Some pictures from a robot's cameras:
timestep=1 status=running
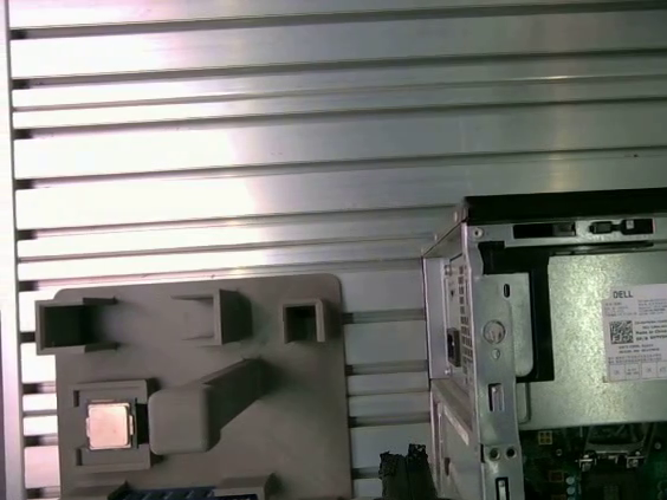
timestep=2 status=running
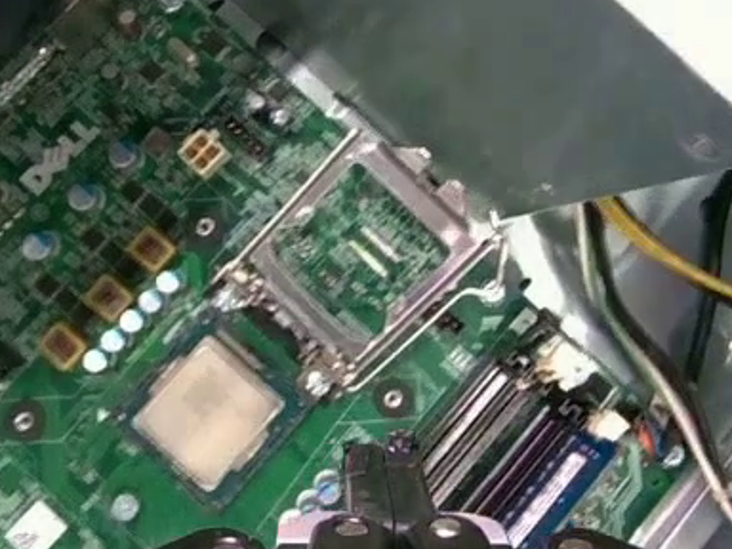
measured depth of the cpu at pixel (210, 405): 8.3 inches
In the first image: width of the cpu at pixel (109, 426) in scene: 1.3 inches
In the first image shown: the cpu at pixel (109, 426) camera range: 13.3 inches
